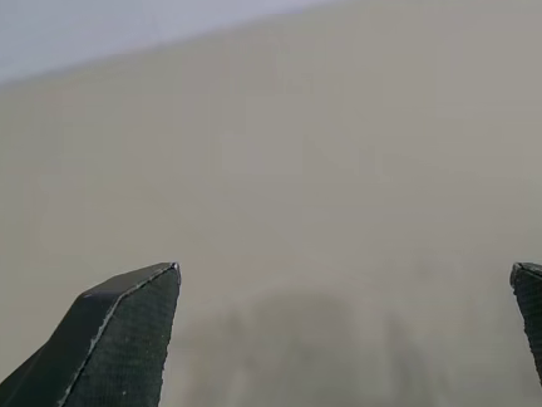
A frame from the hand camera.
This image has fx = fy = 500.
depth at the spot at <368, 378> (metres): 0.204
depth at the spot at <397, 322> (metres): 0.225
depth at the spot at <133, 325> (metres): 0.080
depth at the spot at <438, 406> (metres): 0.187
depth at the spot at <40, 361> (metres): 0.065
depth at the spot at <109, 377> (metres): 0.070
